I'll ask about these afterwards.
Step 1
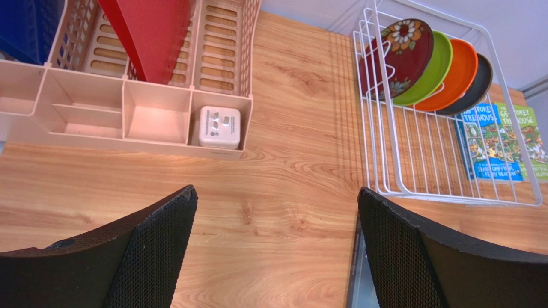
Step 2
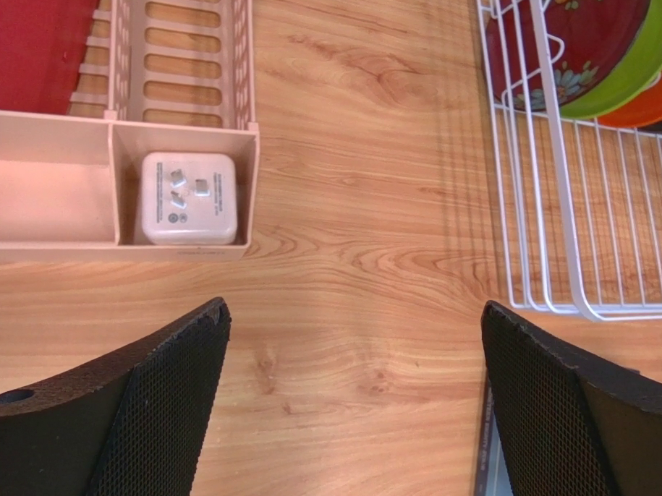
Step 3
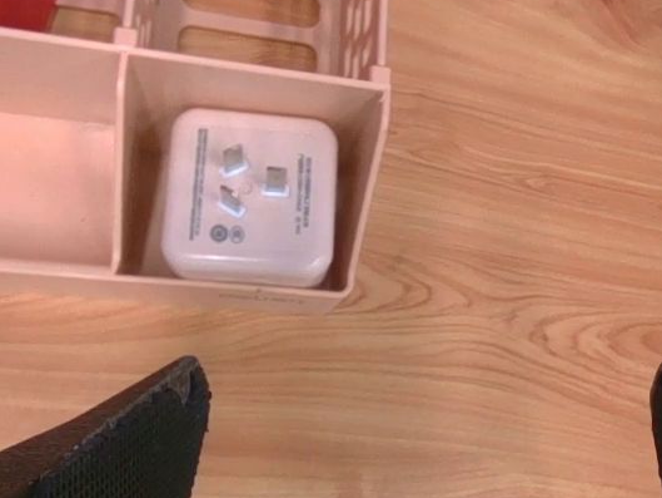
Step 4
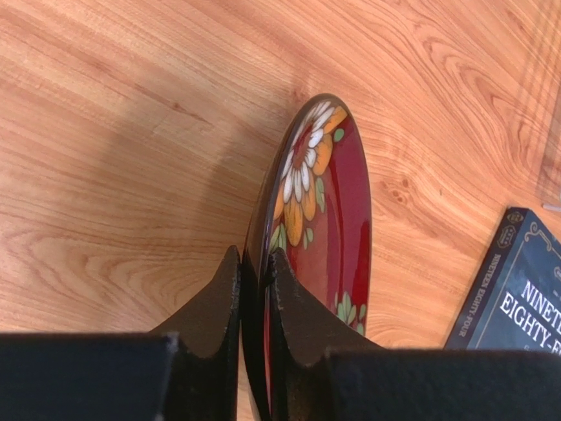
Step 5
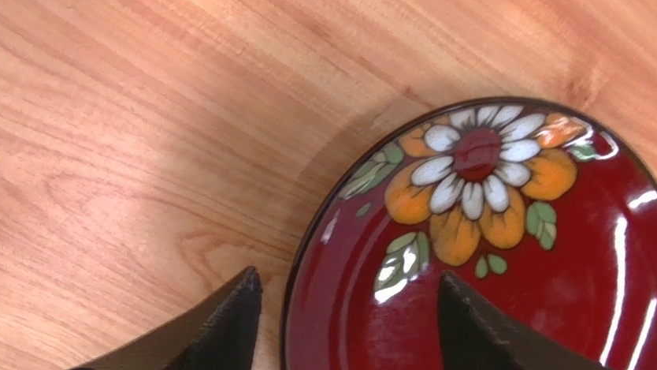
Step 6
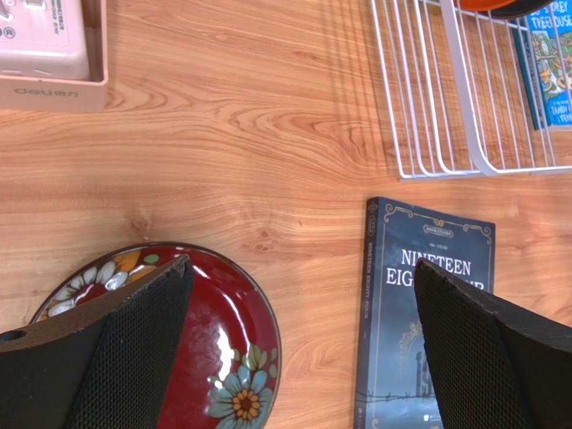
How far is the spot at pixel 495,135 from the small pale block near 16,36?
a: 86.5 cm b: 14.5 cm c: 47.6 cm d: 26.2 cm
c
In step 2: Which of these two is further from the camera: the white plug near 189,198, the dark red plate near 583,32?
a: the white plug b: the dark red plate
b
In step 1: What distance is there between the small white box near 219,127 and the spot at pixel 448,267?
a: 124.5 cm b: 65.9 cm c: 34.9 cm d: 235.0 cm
c
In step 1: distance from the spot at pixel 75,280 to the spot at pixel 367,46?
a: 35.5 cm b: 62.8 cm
b
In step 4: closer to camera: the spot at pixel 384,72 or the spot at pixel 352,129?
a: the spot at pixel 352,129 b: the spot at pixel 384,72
a
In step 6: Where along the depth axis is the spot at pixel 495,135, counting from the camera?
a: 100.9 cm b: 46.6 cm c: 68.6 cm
b
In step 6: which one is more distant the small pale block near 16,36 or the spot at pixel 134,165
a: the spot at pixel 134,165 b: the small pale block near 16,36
a
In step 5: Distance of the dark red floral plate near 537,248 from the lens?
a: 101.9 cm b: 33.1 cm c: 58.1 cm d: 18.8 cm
d
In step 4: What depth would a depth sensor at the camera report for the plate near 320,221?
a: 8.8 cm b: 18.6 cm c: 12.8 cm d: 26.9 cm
b
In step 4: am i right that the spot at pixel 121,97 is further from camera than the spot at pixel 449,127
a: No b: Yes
a
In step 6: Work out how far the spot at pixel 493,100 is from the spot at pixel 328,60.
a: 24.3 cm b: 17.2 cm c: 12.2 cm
a
